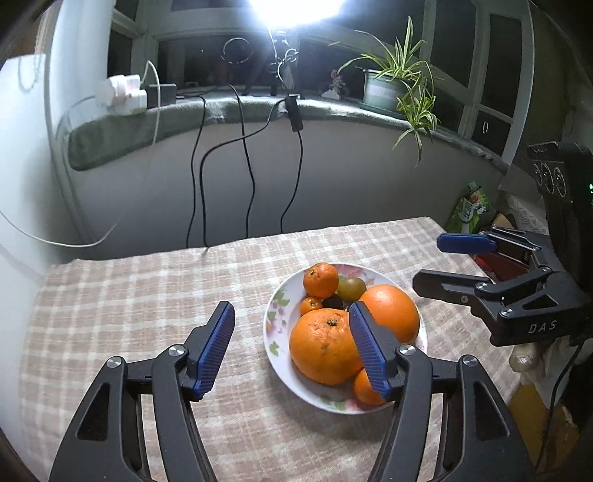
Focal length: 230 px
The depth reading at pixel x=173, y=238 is 44.4 centimetres.
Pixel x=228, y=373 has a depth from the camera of 19.4 centimetres.
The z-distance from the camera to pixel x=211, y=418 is 15.5 centimetres.
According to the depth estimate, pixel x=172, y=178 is 36.8 centimetres from the camera.
